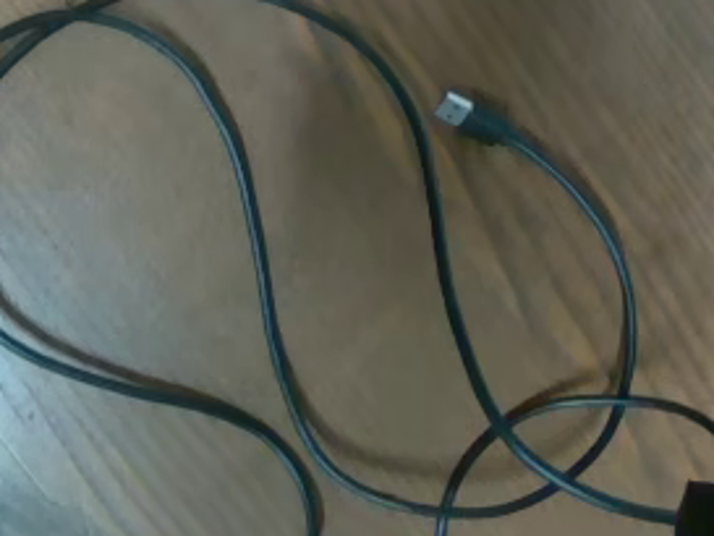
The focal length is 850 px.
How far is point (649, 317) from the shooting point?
0.395 meters

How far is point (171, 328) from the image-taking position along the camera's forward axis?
1.110 feet

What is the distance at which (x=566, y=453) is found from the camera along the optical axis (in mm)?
386

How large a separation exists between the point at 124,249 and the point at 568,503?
22.3 centimetres

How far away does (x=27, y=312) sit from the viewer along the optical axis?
1.062ft

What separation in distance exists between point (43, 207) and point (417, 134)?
0.156 m

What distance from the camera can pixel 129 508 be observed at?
33.7 cm

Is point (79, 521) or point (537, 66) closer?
point (79, 521)

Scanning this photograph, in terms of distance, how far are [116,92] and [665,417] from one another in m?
0.281

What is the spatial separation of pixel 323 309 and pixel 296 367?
0.085 ft

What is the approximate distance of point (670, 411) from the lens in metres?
0.399

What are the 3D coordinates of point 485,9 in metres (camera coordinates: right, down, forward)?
(0.055, -0.113, 0.369)

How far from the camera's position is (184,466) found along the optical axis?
34.2 centimetres

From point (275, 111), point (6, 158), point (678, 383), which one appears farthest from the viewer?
point (678, 383)

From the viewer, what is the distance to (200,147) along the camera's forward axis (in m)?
0.338

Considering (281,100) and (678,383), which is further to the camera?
(678,383)

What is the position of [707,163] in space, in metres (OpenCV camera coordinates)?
(0.161, -0.049, 0.401)

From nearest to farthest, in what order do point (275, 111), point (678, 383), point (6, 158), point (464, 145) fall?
point (6, 158), point (275, 111), point (464, 145), point (678, 383)

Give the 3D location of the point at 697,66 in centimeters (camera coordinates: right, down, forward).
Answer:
(15.7, -9.4, 39.8)

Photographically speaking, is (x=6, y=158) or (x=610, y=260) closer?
(x=6, y=158)

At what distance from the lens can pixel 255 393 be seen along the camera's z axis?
34.8cm

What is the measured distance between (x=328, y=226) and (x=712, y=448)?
0.684 feet

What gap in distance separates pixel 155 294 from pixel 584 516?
8.38 inches
